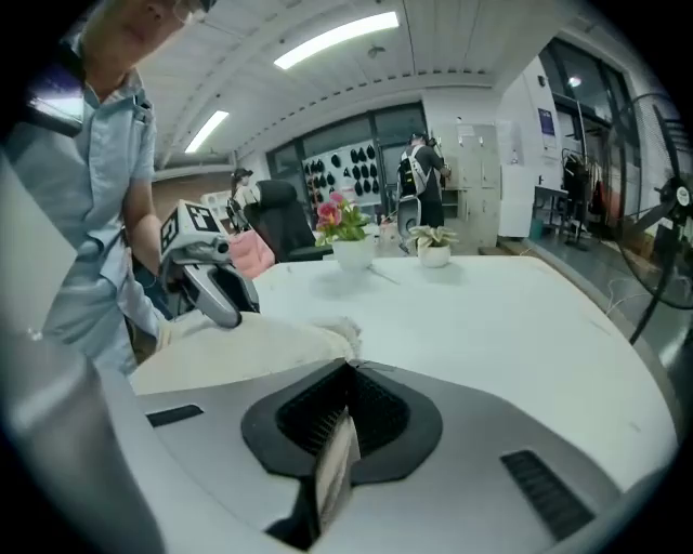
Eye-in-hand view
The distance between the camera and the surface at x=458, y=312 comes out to 0.2 m.
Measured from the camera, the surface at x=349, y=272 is 0.3 m away.
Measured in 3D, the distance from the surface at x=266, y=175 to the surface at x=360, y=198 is 2.4 m.
